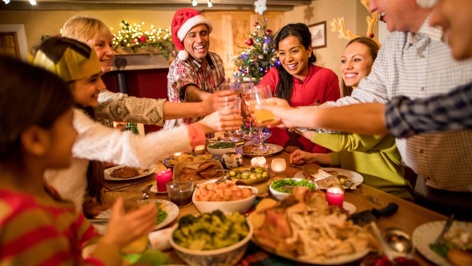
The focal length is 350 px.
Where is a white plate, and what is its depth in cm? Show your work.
Location: (167, 210)
Opposite edges: (97, 215), (178, 210)
Apparent size = √((178 − 97)² + (215 − 210)²) = 81 px
Physical size ≈ 24.3 cm
Distance = focal length × physical size / apparent size = 350 × 24.3 / 81 = 105.0 cm
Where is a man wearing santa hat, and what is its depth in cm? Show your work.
Location: (193, 64)
Opposite edges: (192, 9), (194, 121)
Apparent size = √((194 − 192)² + (121 − 9)²) = 112 px
Physical size ≈ 66.9 cm
Distance = focal length × physical size / apparent size = 350 × 66.9 / 112 = 209.1 cm
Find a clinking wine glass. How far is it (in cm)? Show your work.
Location: (261, 114)
Opposite edges: (260, 85), (262, 152)
Apparent size = √((262 − 260)² + (152 − 85)²) = 67 px
Physical size ≈ 23.0 cm
Distance = focal length × physical size / apparent size = 350 × 23.0 / 67 = 120.1 cm
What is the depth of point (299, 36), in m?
2.06
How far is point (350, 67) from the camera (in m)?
1.63
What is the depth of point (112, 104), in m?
1.28
